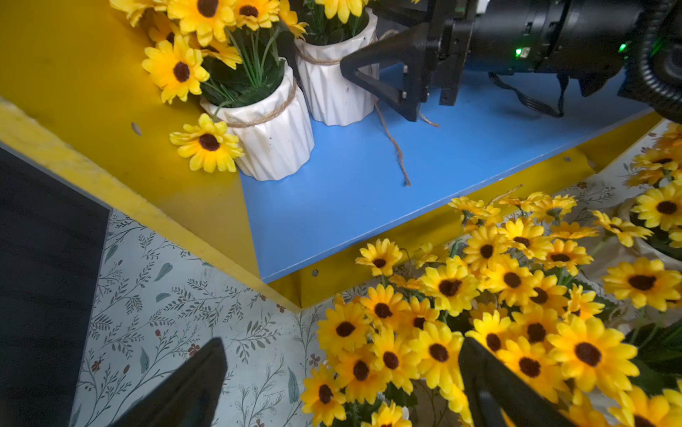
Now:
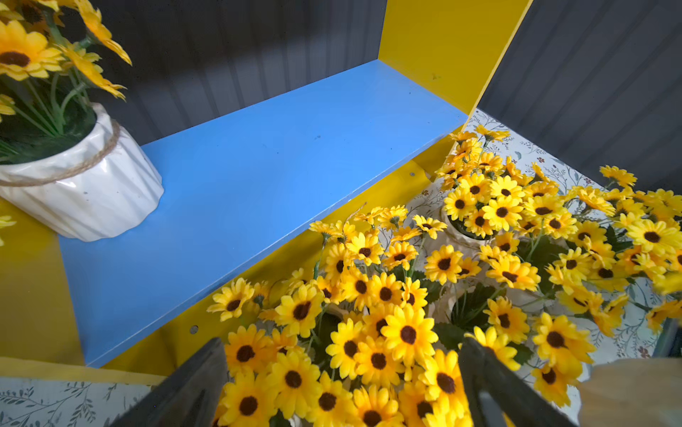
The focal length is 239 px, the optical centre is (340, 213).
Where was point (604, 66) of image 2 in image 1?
out of view
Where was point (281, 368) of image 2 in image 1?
[428, 338]
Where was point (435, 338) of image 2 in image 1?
[634, 372]
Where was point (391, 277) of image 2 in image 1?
[551, 278]
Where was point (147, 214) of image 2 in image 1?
[301, 164]
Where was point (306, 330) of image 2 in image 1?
[457, 309]
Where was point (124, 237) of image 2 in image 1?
[284, 182]
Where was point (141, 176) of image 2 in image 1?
[304, 129]
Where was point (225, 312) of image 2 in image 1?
[375, 268]
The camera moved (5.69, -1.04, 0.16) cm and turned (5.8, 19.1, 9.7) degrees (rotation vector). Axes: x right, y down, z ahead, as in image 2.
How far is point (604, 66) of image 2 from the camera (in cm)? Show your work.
Match in image 1: out of view, so can't triangulate
Estimated depth ≈ 48.5 cm
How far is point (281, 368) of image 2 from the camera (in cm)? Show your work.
Match in image 1: (428, 338)
Lens distortion: small, but non-square pixels can throw off triangulation
Estimated depth ≈ 15.8 cm
